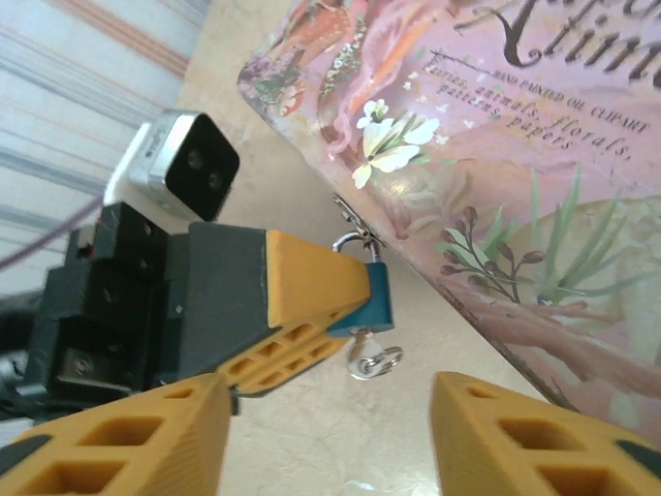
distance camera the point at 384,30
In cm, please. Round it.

16 centimeters

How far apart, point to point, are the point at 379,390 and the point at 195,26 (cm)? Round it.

65 centimeters

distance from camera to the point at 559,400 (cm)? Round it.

9 centimeters

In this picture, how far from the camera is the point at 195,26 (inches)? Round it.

26 inches

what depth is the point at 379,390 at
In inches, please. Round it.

9 inches

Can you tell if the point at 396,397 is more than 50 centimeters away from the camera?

no

